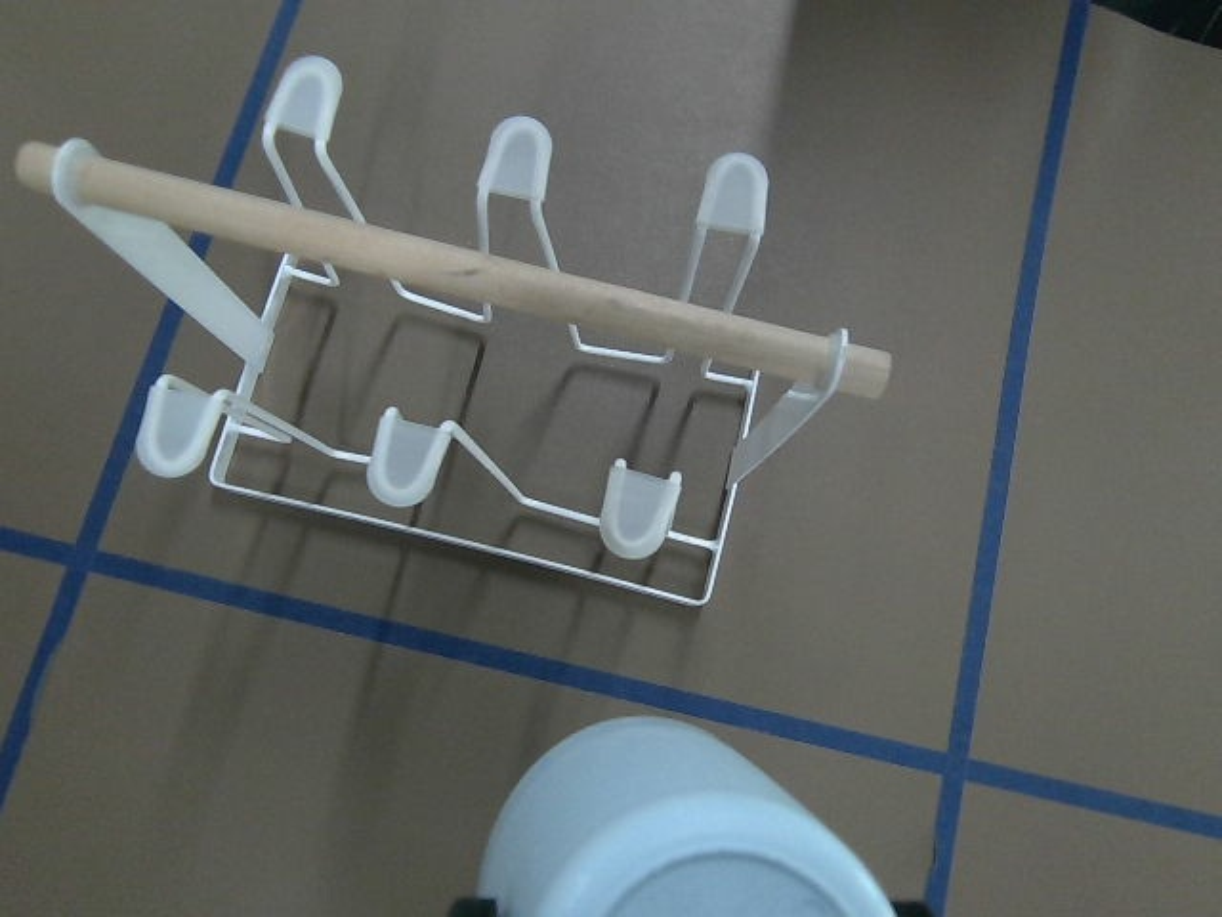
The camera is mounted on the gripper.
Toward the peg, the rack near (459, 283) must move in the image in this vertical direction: down.
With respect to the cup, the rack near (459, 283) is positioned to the left in the frame.
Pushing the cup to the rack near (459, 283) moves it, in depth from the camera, farther
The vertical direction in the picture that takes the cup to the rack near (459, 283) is up.
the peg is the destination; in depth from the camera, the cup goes farther
